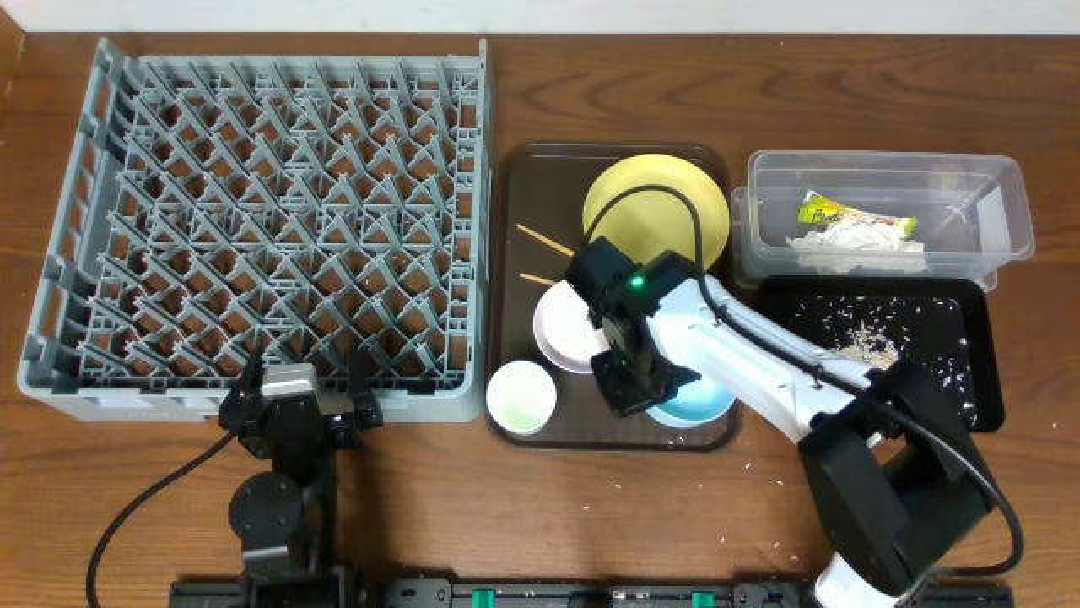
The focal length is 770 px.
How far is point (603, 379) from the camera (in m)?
0.791
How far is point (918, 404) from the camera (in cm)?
46.0
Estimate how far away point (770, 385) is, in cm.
51.0
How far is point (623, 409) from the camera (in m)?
0.777
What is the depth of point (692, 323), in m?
0.580
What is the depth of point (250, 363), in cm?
73.1
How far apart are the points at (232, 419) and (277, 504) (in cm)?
13.6
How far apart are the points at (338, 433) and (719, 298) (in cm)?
36.0
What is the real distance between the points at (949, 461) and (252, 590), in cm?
53.8
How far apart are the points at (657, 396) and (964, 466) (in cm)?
34.0
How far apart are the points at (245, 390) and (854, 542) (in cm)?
52.2
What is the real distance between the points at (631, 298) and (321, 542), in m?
0.336
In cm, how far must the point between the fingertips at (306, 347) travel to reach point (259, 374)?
5.1
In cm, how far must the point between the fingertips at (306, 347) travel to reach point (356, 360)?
6.1
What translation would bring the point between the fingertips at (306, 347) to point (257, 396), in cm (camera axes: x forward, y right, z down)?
-1.1, -4.4, 4.7
